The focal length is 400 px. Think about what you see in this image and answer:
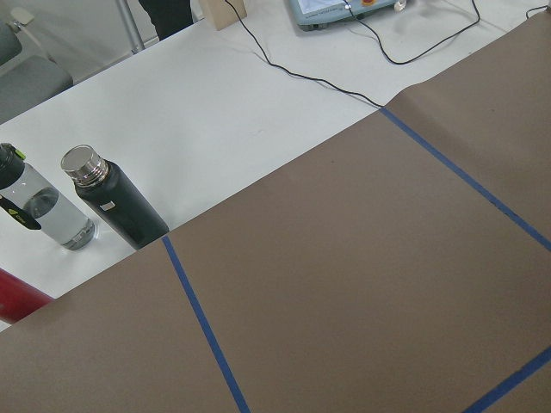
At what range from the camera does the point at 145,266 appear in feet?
1.90

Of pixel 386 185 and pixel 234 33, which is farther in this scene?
pixel 234 33

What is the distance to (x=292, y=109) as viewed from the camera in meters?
0.85

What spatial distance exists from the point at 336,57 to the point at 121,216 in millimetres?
601

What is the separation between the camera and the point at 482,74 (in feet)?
2.13

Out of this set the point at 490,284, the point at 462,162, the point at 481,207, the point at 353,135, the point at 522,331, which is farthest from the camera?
the point at 353,135

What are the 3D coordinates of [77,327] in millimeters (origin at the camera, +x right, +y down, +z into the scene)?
(-271, 162, 546)

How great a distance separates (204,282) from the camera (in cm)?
54.5

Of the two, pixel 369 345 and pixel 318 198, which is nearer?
pixel 369 345

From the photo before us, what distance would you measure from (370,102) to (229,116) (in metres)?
0.30

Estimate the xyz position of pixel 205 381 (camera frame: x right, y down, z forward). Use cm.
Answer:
(-8.3, 20.4, 47.2)

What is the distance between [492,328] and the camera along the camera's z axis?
0.44 meters

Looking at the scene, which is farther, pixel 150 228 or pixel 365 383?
pixel 150 228

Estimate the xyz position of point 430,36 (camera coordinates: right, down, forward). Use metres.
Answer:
(0.343, -0.384, 0.891)

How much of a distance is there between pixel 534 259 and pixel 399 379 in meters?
0.22

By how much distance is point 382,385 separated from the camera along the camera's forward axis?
16.99 inches

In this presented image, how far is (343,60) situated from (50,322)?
30.07 inches

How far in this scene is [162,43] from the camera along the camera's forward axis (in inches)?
43.04

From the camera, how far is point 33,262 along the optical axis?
75.2cm

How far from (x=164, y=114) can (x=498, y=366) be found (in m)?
0.80

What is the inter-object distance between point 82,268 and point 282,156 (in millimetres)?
424

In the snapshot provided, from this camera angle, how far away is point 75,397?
49.2 cm

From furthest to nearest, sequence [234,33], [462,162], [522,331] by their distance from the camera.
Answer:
[234,33] > [462,162] > [522,331]
